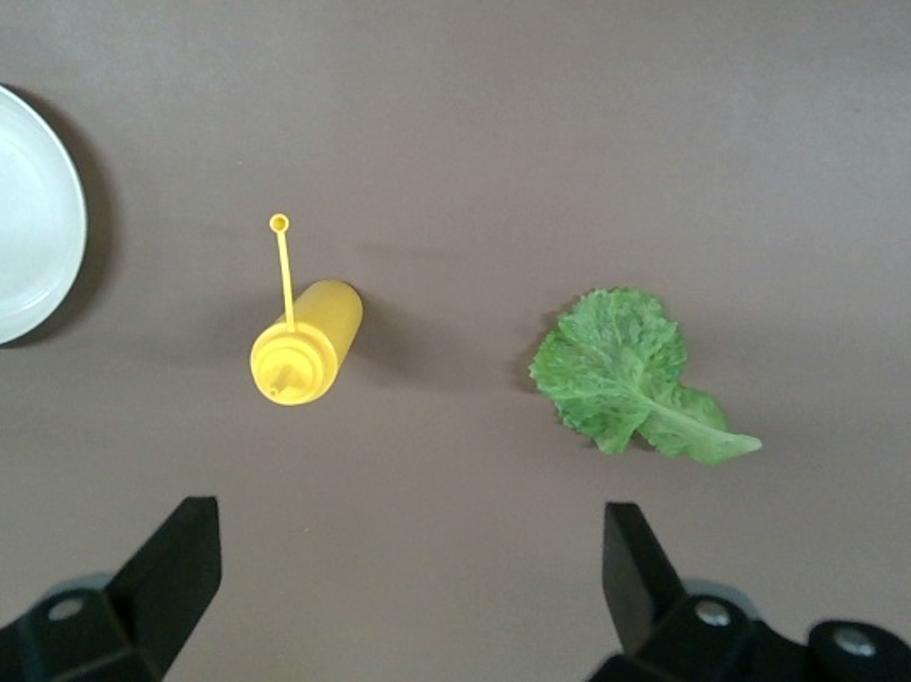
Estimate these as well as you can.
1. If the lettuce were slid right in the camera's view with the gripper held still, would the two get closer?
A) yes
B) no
B
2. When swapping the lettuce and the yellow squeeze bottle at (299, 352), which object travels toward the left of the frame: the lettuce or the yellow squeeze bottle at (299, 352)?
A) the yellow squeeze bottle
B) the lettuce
B
